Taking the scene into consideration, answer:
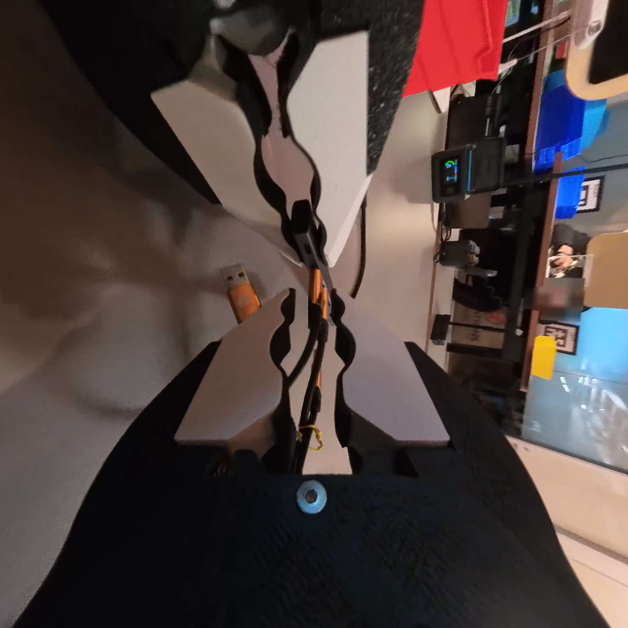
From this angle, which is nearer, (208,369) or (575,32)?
(208,369)

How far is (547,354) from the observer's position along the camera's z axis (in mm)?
1561

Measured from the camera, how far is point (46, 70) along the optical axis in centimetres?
9.7

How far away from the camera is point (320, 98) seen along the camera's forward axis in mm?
79

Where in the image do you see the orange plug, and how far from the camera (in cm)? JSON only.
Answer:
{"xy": [317, 288], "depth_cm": 13.6}

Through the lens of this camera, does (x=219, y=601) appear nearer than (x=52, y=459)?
Yes

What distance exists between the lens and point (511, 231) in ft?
5.675

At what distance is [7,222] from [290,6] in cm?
11.6

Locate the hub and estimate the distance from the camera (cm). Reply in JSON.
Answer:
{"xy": [304, 227], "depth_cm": 12.1}

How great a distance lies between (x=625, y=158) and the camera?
2548mm

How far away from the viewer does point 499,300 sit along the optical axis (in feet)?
4.825

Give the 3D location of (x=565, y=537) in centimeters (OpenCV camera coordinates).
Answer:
(290.4, 258.7, 304.8)

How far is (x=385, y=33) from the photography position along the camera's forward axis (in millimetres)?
68

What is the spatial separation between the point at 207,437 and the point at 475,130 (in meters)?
0.703

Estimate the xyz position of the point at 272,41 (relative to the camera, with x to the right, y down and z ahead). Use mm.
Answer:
(-14, -91, 88)

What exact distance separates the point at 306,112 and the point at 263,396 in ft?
0.288

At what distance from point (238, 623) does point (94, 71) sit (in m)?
0.127

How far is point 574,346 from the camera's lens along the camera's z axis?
2064mm

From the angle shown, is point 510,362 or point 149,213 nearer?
point 149,213

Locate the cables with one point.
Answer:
[312, 383]
